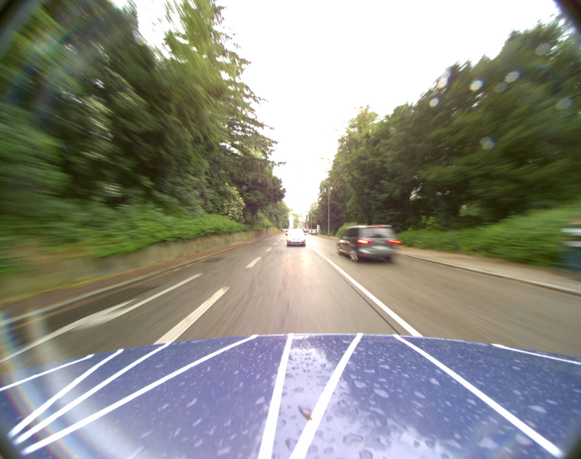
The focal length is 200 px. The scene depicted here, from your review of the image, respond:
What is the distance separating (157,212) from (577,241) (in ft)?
45.0

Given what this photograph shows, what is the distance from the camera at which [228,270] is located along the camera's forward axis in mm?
8400

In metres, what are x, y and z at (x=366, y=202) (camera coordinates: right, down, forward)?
(7.62, -3.00, 20.73)

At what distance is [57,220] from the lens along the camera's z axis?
6.22m

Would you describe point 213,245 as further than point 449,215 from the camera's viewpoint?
Yes

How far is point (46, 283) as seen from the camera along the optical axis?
16.8ft

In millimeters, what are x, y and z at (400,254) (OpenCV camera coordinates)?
(3932, 799, 7360)

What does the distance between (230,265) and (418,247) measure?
467 inches

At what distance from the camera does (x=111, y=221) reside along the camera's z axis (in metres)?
7.53

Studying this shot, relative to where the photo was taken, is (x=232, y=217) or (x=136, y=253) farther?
(x=232, y=217)

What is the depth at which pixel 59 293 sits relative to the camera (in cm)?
530

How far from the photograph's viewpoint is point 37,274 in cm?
489

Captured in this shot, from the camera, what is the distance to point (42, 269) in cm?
504

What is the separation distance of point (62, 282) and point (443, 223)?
53.8 ft

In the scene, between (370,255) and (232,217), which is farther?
(232,217)

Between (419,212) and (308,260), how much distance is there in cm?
1196

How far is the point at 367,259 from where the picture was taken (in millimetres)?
7471

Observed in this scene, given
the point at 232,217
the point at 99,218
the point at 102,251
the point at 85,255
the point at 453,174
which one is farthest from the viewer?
the point at 232,217

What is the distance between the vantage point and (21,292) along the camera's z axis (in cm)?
465

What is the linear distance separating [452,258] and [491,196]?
3043 millimetres

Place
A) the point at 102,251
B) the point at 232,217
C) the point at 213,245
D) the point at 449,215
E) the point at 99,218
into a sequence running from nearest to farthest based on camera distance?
1. the point at 102,251
2. the point at 99,218
3. the point at 449,215
4. the point at 213,245
5. the point at 232,217

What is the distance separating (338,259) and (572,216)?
788 cm

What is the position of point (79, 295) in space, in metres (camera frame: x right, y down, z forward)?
(-5.50, 1.64, 5.29)
